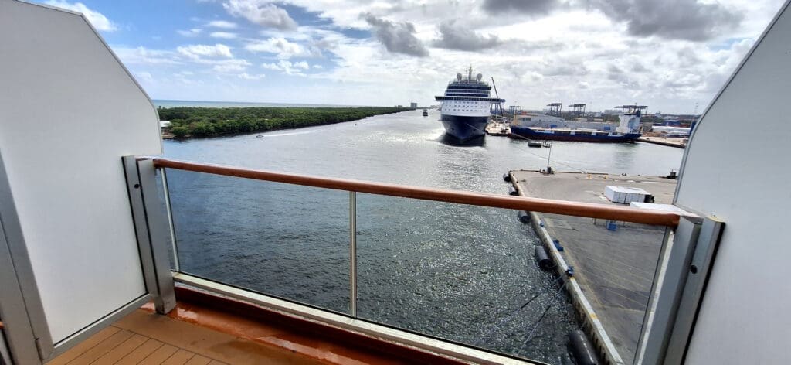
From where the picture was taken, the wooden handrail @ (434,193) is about 1.82 meters away.
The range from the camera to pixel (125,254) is 1.92 meters.
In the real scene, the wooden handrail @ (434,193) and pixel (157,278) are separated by 1.52 meters, point to point.
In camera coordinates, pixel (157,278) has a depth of 1.96 meters.
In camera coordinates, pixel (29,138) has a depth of 1.79 meters.
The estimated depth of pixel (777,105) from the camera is 1.67 meters.
